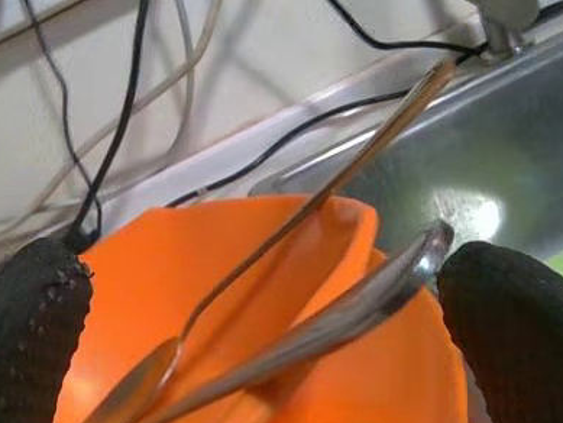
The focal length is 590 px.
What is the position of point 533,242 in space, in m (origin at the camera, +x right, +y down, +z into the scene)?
(0.207, 0.027, 0.507)

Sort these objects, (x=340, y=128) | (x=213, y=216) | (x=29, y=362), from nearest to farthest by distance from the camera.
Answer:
(x=29, y=362) → (x=213, y=216) → (x=340, y=128)

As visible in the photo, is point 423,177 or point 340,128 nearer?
point 423,177

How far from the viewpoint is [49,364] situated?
8.1 cm

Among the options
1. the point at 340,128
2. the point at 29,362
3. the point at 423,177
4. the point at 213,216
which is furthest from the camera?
the point at 340,128

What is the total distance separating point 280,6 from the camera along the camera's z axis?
535 mm

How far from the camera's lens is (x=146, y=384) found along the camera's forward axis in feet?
0.769

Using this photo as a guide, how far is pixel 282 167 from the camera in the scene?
50.7cm

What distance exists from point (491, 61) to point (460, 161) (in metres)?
0.110

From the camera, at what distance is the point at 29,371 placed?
0.239ft

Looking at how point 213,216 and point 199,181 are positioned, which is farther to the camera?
point 199,181

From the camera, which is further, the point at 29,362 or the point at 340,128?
the point at 340,128

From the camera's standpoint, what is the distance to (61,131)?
514mm

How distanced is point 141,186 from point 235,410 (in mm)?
443

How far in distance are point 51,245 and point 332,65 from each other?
489mm

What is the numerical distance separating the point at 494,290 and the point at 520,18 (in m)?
0.456

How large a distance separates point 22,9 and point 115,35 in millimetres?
80

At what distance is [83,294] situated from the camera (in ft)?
0.315

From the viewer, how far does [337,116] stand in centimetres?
55.2

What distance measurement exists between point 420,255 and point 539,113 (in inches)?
17.47

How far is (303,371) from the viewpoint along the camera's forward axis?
110mm

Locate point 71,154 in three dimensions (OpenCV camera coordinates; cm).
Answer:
(-18.2, -5.0, 48.9)

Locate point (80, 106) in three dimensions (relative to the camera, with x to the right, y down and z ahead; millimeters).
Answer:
(-183, -95, 513)
